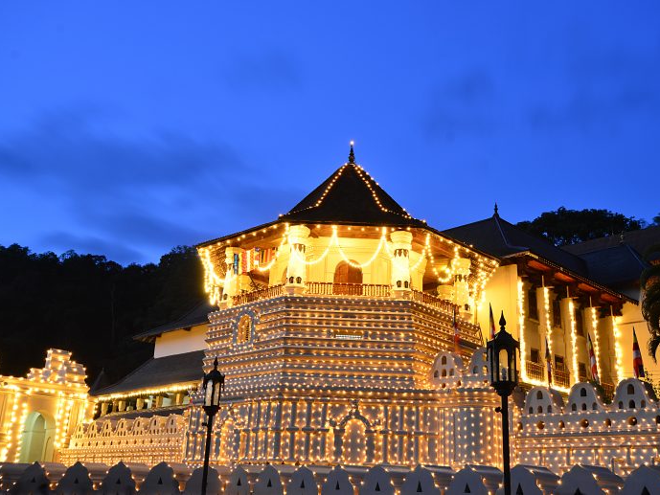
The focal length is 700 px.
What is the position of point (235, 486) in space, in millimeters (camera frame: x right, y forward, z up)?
(-1678, 12484, -4242)

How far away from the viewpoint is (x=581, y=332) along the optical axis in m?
27.4

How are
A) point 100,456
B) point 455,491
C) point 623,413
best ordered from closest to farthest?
1. point 455,491
2. point 623,413
3. point 100,456

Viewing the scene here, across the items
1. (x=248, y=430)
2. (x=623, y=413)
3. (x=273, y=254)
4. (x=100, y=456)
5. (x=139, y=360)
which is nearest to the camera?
(x=623, y=413)

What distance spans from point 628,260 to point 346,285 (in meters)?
15.6

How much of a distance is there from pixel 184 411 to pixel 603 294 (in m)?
16.7

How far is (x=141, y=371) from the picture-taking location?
109 feet

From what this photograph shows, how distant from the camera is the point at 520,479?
9.71 meters

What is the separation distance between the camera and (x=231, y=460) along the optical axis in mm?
18807

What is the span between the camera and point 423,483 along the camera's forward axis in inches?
415

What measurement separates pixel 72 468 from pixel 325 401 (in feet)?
22.8

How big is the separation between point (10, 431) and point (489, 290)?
744 inches

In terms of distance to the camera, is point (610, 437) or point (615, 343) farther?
point (615, 343)

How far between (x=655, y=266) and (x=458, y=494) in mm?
13289

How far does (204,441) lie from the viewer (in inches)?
783

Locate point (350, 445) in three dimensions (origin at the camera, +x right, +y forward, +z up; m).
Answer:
(0.51, 17.81, -5.03)

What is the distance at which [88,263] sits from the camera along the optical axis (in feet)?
215

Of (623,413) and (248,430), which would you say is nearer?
(623,413)

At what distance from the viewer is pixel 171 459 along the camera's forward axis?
23.6m

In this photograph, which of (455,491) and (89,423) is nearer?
(455,491)

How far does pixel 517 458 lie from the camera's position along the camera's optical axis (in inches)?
659

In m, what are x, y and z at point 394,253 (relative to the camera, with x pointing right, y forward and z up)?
(1.83, 20.02, -0.16)

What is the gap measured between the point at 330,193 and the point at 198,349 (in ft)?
41.8
